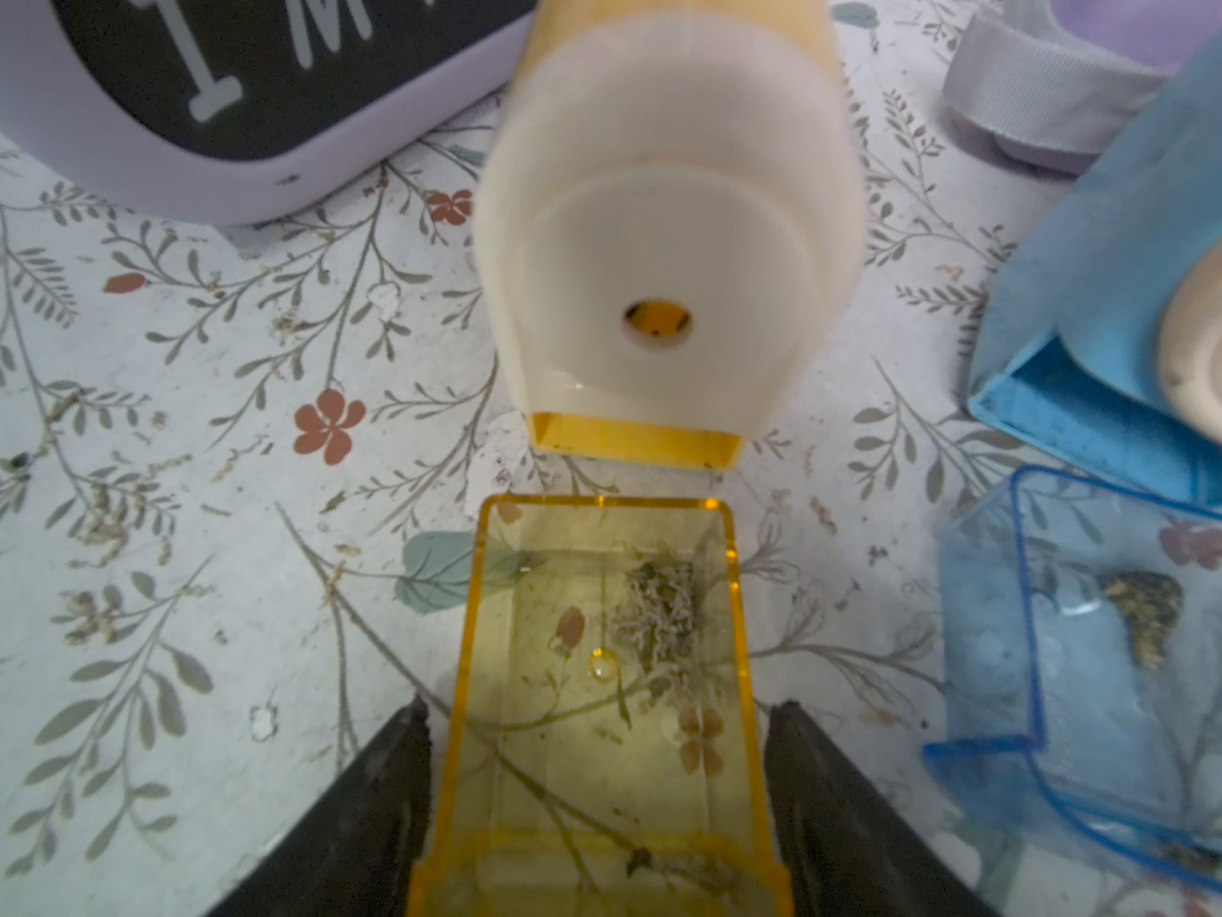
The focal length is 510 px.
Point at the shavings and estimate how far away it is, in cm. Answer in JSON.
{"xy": [655, 613], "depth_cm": 10.9}
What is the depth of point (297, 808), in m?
0.09
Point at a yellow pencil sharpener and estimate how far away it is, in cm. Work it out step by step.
Position in the image: (667, 238)
Opposite edges: (474, 235), (864, 235)
Size in pixels = 864 - 474 = 390 px
Real size ~ 4.3 cm
Distance from the camera = focal length * real size / size in pixels = 510 * 4.3 / 390 = 5.6 cm
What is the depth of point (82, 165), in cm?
11.2
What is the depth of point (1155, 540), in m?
0.12
